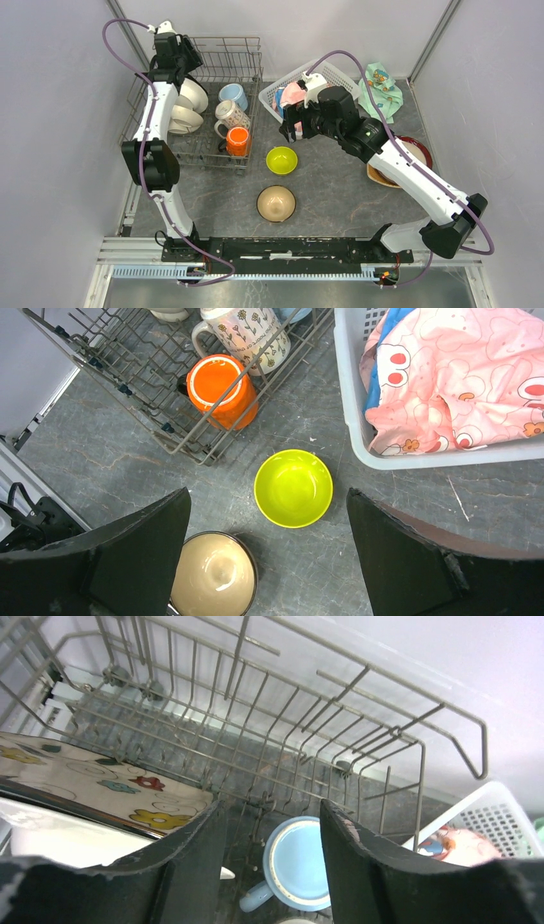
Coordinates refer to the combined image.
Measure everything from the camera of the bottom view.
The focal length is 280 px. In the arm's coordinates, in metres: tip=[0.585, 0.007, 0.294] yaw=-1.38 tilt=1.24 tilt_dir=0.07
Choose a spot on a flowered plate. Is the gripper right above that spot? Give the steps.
Flowered plate: at (96, 786)
Spot straight below the gripper: (211, 844)
Error right in the image: about -0.118 m
Error up in the image: about 0.037 m
Image right, in the arm's axes = (cos(yaw), sin(yaw)) = (cos(-1.38), sin(-1.38)) = (0.190, -0.982)
Image up, in the arm's axes = (-sin(yaw), cos(yaw)) = (0.982, 0.190)
Move = error right * image right + error up * image up = -0.118 * (0.190, -0.982) + 0.037 * (0.982, 0.190) = (0.014, 0.123) m
Goal = tip + move = (0.585, 0.007) + (0.014, 0.123) = (0.599, 0.130) m
Length of the move = sqrt(0.014^2 + 0.123^2) = 0.124 m
Lined up (within 0.02 m)? 0.124 >= 0.02, so no
